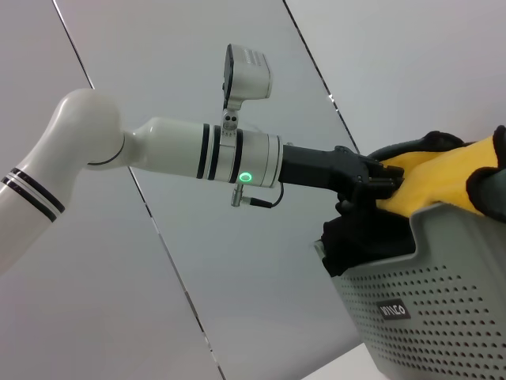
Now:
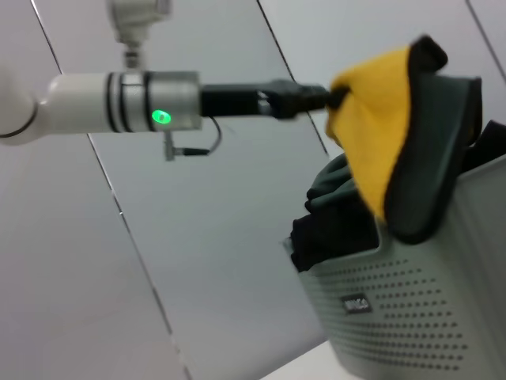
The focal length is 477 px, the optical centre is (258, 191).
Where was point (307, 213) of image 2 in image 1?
[338, 216]
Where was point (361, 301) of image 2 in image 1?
[398, 307]
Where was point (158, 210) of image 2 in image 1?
[188, 214]
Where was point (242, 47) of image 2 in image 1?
[266, 45]
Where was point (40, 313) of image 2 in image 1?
[77, 319]
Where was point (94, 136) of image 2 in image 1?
hidden
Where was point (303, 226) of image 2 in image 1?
[334, 229]
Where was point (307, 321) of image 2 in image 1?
[341, 322]
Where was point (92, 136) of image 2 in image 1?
hidden
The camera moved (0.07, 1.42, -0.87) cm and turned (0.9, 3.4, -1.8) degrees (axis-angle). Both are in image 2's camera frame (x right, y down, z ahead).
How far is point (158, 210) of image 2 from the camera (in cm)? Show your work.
In image 1: (188, 214)
Lens distortion: small
With the camera's turn undone = (188, 214) rotated by (-0.9, -3.4, 1.8) degrees = (158, 219)
Disparity in y = 219 - 210 = 9 px, too small to triangulate
Depth ≈ 78.3 cm
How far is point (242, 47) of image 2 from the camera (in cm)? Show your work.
In image 1: (266, 45)
Lens distortion: small
With the camera's turn undone = (266, 45) rotated by (-0.9, -3.4, 1.8) degrees = (242, 53)
Disparity in y = 53 - 47 = 6 px, too small to triangulate
Depth ≈ 90.2 cm
